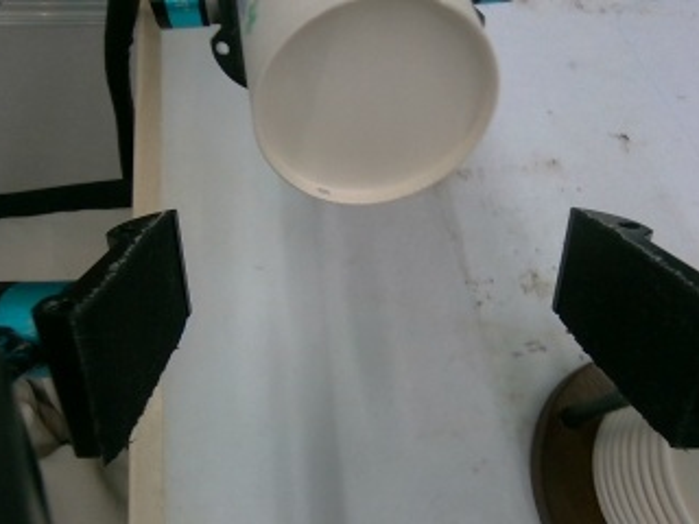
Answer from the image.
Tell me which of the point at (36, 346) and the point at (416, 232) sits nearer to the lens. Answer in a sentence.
In the depth comparison of the point at (36, 346) and the point at (416, 232), the closer one is the point at (36, 346).
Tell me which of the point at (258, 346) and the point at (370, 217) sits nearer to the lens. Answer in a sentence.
In the depth comparison of the point at (258, 346) and the point at (370, 217), the closer one is the point at (258, 346).
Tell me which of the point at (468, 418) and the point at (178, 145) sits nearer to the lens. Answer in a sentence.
In the depth comparison of the point at (468, 418) and the point at (178, 145), the closer one is the point at (468, 418).
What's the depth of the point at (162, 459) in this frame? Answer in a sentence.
In this image, the depth of the point at (162, 459) is roughly 18.2 centimetres.
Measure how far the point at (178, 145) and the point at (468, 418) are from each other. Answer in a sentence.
The distance from the point at (178, 145) to the point at (468, 418) is 19.9 centimetres.
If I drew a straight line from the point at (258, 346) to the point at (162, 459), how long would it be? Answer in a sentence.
A string stretched from the point at (258, 346) to the point at (162, 459) would measure 5.8 centimetres.
